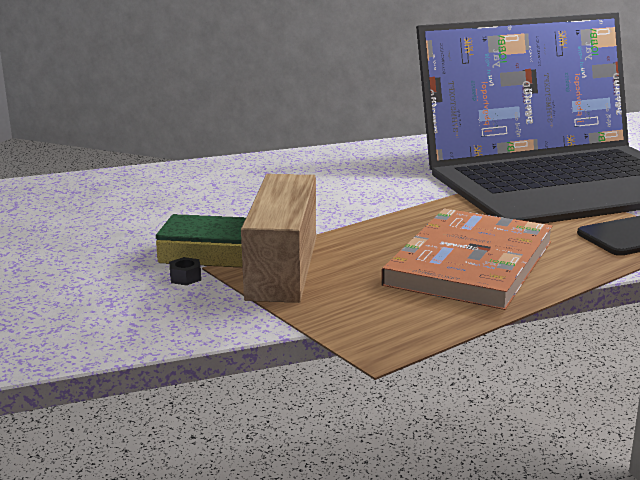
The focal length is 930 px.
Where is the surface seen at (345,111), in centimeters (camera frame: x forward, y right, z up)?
(357.6, 9.8, 49.3)

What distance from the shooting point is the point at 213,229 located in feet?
3.364

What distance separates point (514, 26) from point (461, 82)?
115 mm

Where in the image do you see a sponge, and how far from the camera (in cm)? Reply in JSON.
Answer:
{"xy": [201, 240], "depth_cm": 100.5}

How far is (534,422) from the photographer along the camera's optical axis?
2131 millimetres

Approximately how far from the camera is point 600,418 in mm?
2144

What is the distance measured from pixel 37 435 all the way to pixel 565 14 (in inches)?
84.43

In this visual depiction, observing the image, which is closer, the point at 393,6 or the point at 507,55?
the point at 507,55

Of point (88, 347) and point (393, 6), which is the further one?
point (393, 6)

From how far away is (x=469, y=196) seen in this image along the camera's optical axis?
3.913 ft

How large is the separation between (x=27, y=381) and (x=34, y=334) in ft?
0.285

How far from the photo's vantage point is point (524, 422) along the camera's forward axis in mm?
2131

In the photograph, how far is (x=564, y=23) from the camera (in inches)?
52.79

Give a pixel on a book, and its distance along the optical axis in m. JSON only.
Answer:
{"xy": [469, 258], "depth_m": 0.981}

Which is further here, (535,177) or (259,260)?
(535,177)

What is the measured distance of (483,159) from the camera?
1.315 metres

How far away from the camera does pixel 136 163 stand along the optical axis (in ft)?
12.921

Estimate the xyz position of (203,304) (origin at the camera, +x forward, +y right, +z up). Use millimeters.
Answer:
(937, -117, -65)

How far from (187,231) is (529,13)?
243.4 cm
